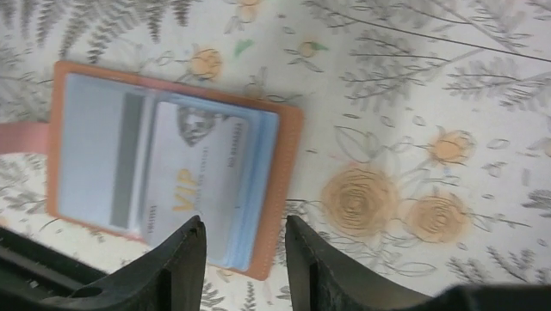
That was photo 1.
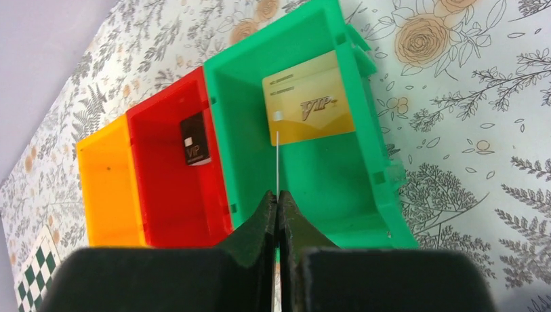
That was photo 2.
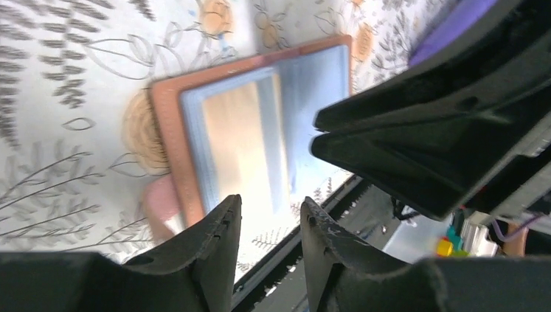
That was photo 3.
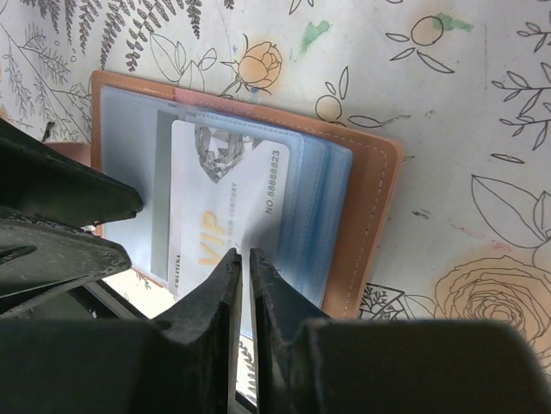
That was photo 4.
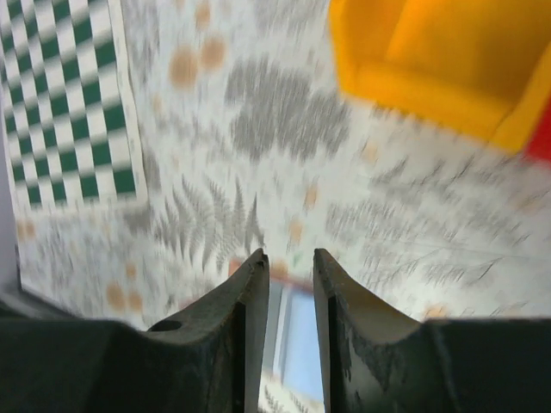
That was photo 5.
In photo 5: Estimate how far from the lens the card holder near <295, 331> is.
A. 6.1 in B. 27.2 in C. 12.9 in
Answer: C.
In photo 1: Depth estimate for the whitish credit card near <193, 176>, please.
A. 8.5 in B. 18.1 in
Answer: A.
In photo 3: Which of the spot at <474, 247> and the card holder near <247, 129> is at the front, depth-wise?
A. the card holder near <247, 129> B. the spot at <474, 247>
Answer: A.
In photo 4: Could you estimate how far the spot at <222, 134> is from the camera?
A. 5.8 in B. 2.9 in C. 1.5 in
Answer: A.
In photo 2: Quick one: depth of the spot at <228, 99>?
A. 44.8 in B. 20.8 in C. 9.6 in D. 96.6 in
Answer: C.
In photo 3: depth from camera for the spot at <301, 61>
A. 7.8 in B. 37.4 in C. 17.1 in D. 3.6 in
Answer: A.
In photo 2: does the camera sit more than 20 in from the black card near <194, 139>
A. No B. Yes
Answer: A.
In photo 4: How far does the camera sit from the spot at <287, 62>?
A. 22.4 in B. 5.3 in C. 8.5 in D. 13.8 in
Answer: B.
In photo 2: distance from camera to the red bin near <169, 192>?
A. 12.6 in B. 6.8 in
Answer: A.
